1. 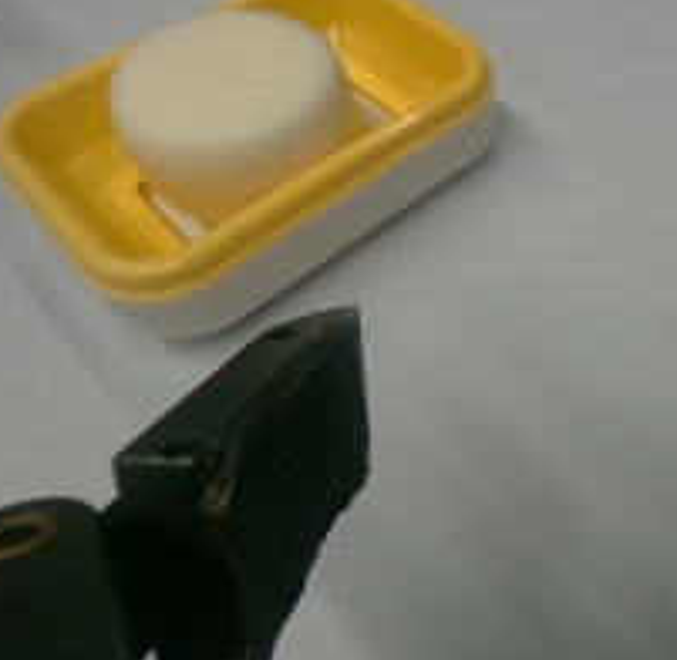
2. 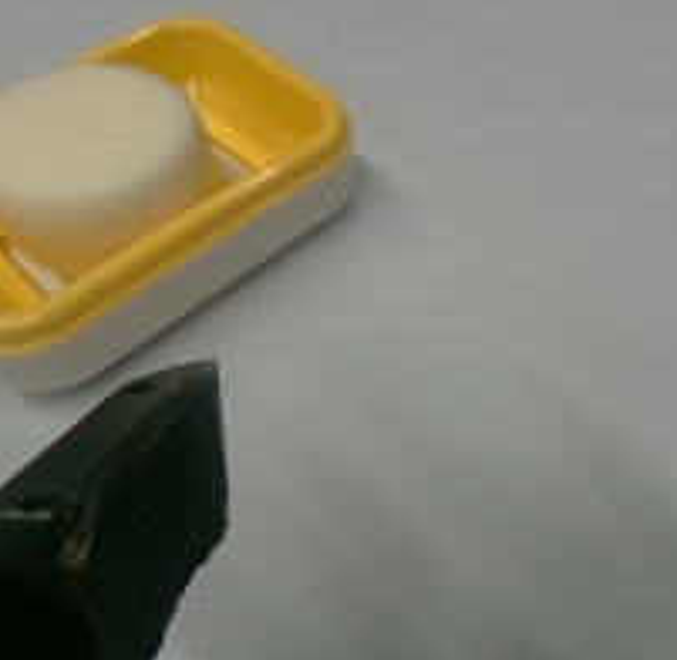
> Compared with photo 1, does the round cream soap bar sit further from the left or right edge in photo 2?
Right.
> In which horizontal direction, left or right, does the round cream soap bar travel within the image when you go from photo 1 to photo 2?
Left.
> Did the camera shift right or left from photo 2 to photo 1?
Left.
